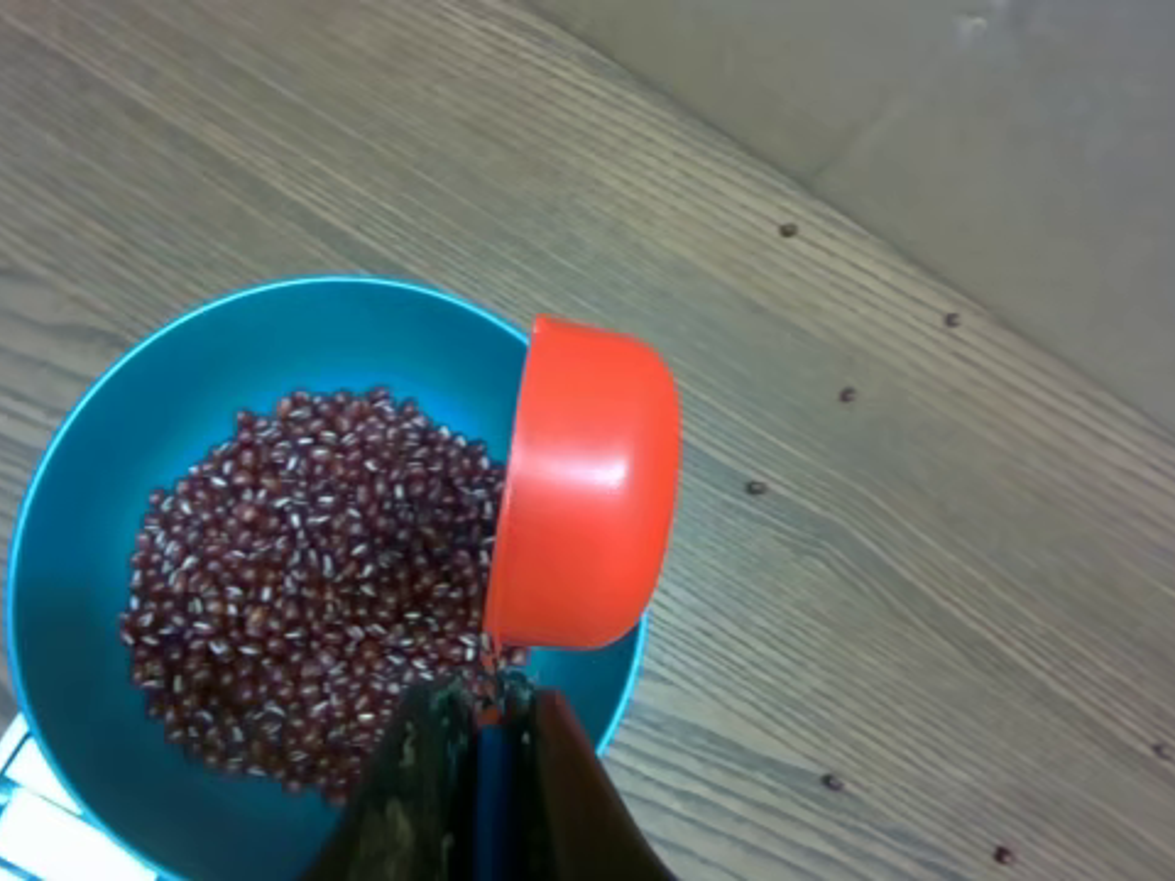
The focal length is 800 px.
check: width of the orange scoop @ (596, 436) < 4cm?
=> yes
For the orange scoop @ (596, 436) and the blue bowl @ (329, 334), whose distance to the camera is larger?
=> the blue bowl
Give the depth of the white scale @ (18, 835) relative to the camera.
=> approximately 0.250m
